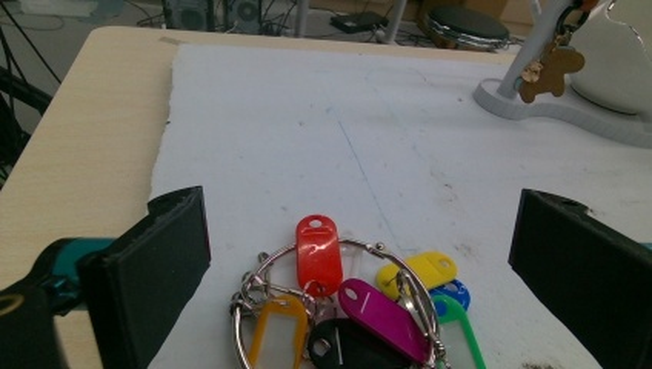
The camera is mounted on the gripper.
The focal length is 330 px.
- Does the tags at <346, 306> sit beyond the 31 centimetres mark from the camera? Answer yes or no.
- No
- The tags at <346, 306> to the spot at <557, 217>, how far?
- 8.7 centimetres
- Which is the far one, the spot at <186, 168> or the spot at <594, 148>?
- The spot at <594, 148>
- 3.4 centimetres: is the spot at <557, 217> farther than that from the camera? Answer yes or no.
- Yes
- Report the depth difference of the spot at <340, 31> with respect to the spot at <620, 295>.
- 211.7 centimetres
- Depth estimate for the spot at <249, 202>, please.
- 20.3 centimetres
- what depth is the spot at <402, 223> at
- 21.1 centimetres
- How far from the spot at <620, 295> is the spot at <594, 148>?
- 33.4 centimetres
